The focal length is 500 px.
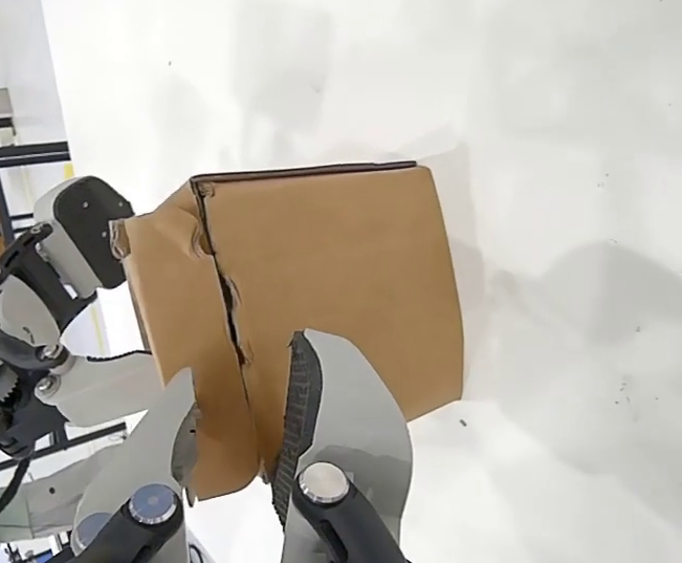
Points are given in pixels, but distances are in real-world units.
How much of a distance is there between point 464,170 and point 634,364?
0.07m

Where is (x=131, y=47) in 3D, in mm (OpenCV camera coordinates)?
(-140, -152, 337)

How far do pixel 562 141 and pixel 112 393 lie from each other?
0.16 meters

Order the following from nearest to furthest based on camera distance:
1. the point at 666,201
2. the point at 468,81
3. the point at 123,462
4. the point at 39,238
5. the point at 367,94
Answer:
the point at 123,462 → the point at 666,201 → the point at 468,81 → the point at 367,94 → the point at 39,238

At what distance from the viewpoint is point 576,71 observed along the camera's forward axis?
137 millimetres

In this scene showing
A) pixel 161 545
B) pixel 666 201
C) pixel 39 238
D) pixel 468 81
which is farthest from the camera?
pixel 39 238

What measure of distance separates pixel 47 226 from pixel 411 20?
17.5 cm

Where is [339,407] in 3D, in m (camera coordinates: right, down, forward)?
(-0.002, 0.025, 0.099)

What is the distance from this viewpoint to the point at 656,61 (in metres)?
0.12

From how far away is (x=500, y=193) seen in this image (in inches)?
6.21

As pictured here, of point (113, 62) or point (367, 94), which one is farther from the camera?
point (113, 62)

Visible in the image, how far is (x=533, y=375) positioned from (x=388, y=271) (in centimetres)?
5.4

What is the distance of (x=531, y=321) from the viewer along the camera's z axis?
156 millimetres

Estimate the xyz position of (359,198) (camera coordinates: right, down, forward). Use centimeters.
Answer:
(0.3, -2.3, 15.8)

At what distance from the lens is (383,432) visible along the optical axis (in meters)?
0.10

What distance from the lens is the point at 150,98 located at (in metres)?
0.33

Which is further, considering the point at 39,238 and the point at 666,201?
the point at 39,238

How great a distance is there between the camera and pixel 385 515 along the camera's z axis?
0.09 metres

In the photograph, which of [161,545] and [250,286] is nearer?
[161,545]

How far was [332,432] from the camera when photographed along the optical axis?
0.307ft

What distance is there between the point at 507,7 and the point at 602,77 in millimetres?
33

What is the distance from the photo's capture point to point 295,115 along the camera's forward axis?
224 millimetres

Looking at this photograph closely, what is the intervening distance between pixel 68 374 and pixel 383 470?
13.2 centimetres
